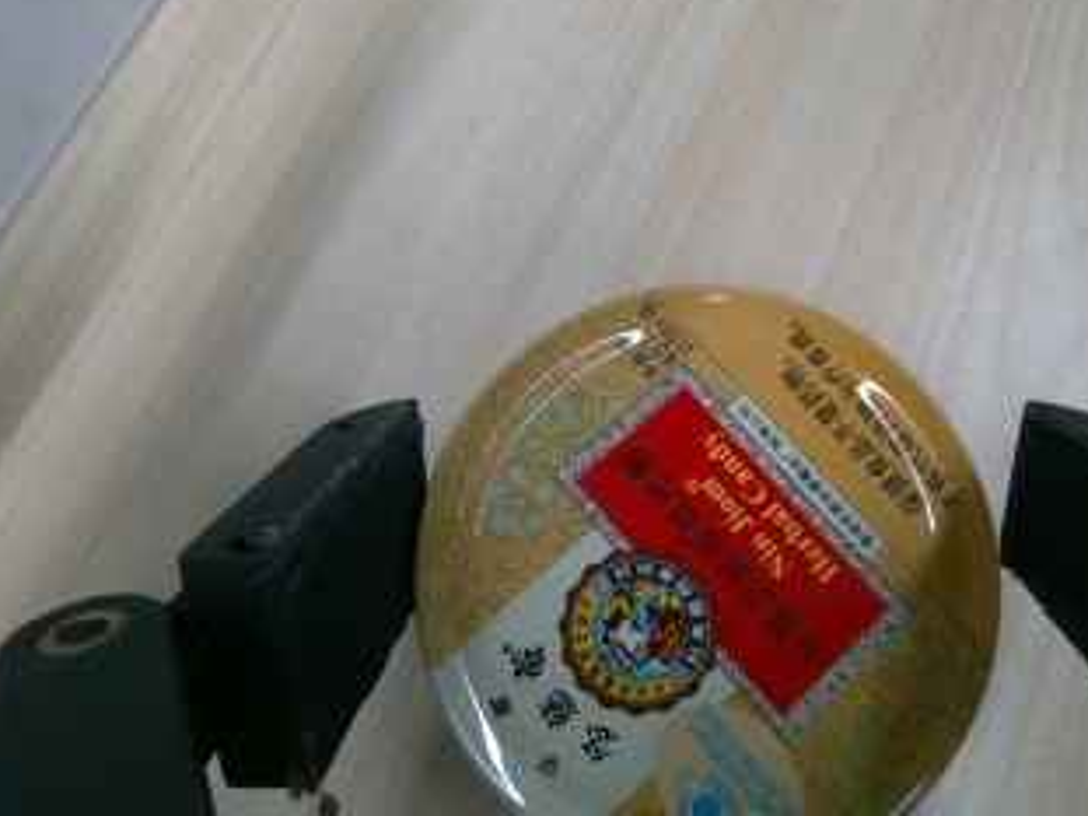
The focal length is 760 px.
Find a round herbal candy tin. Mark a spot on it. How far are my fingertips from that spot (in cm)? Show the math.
Where the fingertips would meet: at (719, 439), depth: about 11.2 cm
Round herbal candy tin: at (708, 579), depth: about 8.9 cm
Forward = object depth - fingertip depth = 8.9 - 11.2 = -2.3 cm
Right of the fingertips: about -0.4 cm
Down from the fingertips: about 1.5 cm
Distance = sqrt(forward^2 + right^2 + down^2) = sqrt((-2.3)^2 + (-0.4)^2 + 1.5^2) = 2.8 cm
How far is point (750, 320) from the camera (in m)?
0.097
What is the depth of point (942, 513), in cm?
9.2
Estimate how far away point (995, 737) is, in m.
0.110
